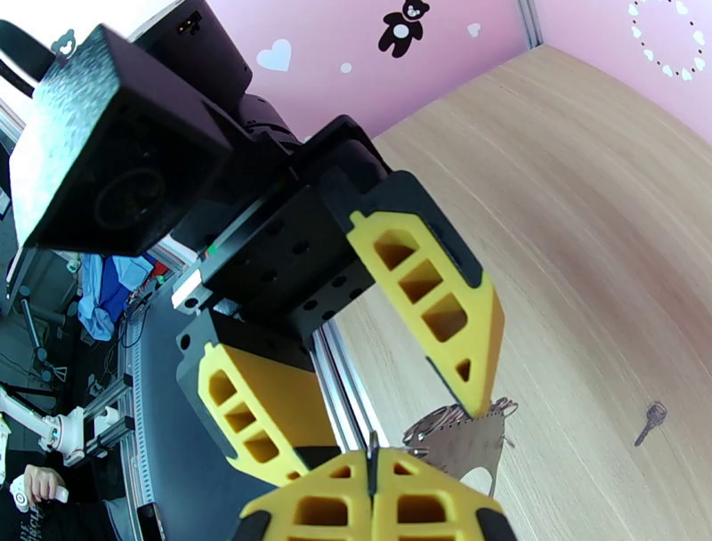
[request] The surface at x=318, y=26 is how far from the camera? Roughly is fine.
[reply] Maybe 58 centimeters.
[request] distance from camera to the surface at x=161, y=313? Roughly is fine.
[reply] Close to 76 centimeters.
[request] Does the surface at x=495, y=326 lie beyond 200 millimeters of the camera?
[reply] nope
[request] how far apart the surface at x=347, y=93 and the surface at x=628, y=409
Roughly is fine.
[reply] They're about 74 centimeters apart.
